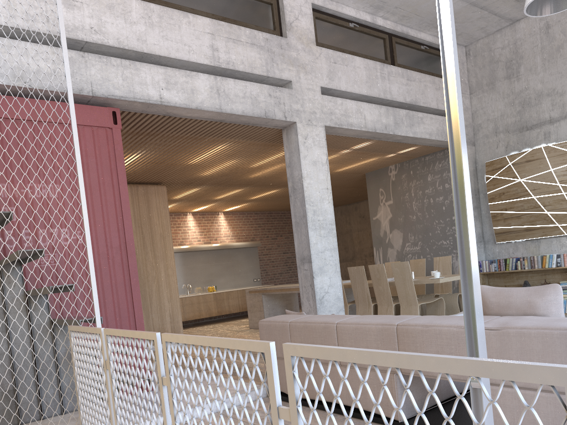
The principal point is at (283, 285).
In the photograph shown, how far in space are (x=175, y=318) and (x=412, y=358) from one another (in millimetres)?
8811

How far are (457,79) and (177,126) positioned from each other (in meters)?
4.73

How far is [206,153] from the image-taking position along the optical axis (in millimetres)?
7763

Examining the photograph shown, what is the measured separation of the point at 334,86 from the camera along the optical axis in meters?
7.11

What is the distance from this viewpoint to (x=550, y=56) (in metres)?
8.12

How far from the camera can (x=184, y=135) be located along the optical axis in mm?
6735

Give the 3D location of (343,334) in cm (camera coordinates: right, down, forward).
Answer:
(48, 39, 389)

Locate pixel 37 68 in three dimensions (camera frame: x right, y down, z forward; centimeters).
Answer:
(-237, -210, 469)

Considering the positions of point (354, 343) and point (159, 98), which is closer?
point (354, 343)

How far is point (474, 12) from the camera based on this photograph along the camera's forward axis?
26.2ft

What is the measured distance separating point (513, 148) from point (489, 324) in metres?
7.03

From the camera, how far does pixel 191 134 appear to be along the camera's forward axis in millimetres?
6715

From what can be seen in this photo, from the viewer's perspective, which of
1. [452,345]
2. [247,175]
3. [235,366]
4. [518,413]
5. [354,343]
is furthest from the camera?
[247,175]

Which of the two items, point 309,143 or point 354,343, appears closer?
point 354,343

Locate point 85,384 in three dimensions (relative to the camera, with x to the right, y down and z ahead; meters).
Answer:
(-1.46, 0.73, 3.59)

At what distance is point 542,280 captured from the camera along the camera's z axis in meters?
8.59

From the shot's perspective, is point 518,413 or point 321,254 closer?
point 518,413

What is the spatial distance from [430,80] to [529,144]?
207 cm

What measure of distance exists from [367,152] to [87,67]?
17.6 feet

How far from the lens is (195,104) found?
5.71 m

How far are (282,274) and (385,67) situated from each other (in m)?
9.21

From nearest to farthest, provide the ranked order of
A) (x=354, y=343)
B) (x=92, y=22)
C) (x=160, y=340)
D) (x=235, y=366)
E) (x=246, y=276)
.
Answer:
1. (x=235, y=366)
2. (x=160, y=340)
3. (x=354, y=343)
4. (x=92, y=22)
5. (x=246, y=276)

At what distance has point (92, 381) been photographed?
344 centimetres
